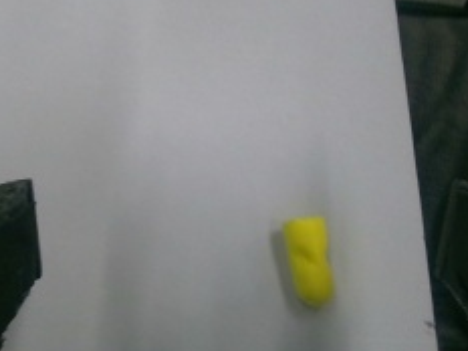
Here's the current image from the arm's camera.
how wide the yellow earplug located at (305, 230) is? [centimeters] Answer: About 1.0 cm.
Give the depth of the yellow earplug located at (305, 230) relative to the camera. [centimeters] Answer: About 12.8 cm.
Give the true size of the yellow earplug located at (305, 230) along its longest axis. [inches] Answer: About 1.0 in.
